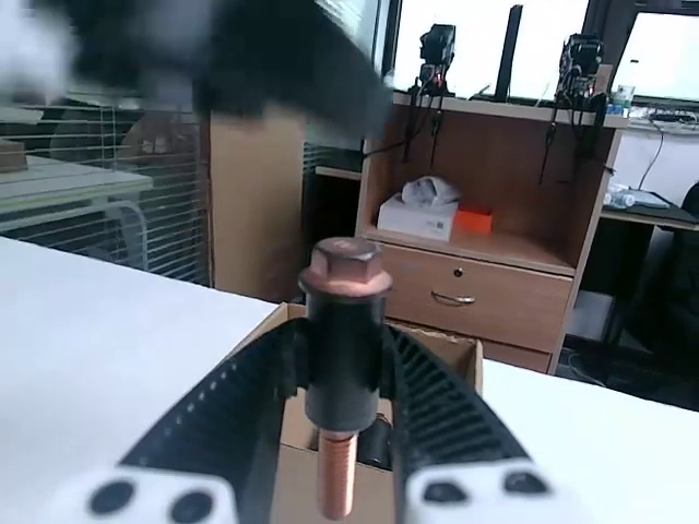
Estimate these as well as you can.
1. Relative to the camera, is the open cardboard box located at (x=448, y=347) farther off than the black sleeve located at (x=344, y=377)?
Yes.
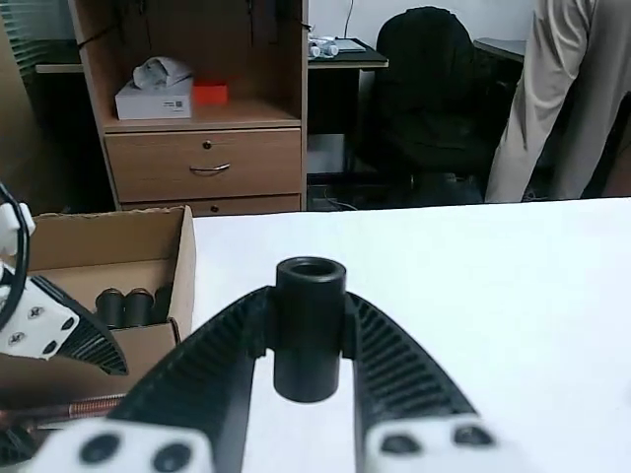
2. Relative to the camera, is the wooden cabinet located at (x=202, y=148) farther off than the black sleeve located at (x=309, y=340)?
Yes.
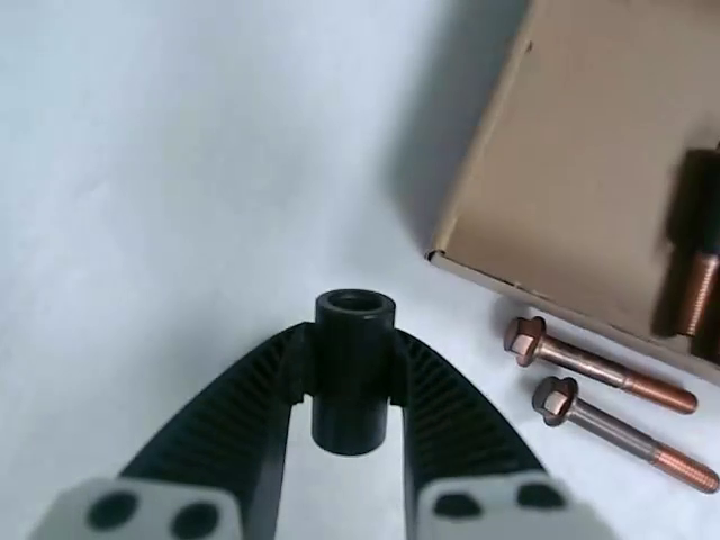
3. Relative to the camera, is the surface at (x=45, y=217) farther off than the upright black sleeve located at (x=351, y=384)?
Yes.
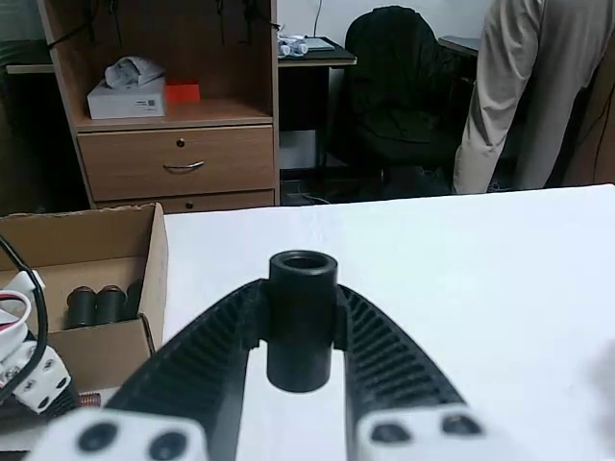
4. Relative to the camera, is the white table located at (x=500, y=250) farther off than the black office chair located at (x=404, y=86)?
No.
